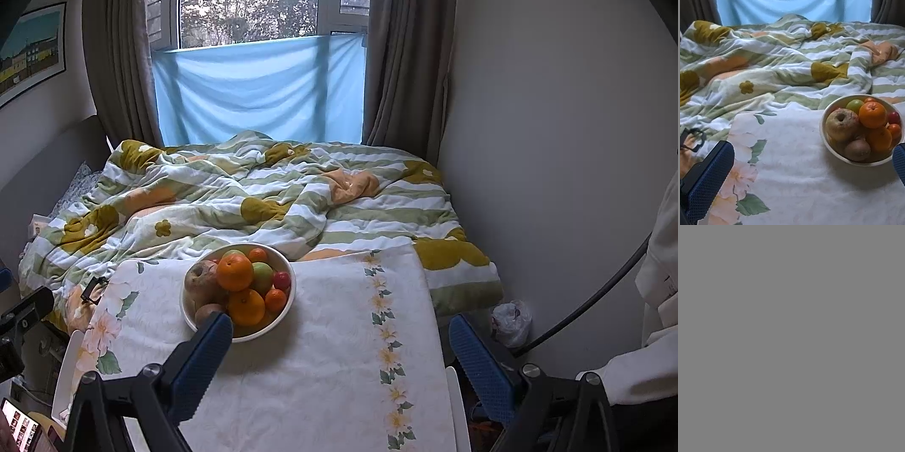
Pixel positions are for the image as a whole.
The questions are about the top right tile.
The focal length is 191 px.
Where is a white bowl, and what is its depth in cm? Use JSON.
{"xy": [880, 162], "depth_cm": 33.6}
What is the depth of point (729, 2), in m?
1.397
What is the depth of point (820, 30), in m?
1.196
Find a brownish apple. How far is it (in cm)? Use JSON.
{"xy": [842, 124], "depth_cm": 37.2}
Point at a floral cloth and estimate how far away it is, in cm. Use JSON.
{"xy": [815, 202], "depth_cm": 31.5}
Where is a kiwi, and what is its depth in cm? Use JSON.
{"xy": [857, 150], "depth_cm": 33.6}
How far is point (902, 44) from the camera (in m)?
1.051
